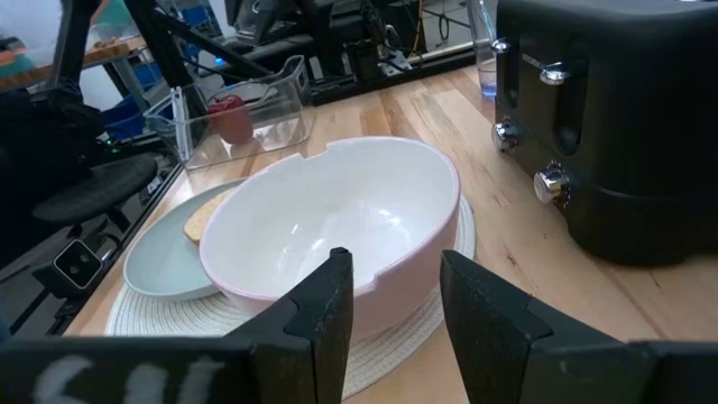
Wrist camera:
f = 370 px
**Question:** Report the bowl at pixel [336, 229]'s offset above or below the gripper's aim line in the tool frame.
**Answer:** It's 8.8 cm down.

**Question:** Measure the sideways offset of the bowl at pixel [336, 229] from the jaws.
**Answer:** Just about 3.4 cm to the left.

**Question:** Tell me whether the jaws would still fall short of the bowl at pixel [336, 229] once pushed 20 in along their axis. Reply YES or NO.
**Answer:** NO

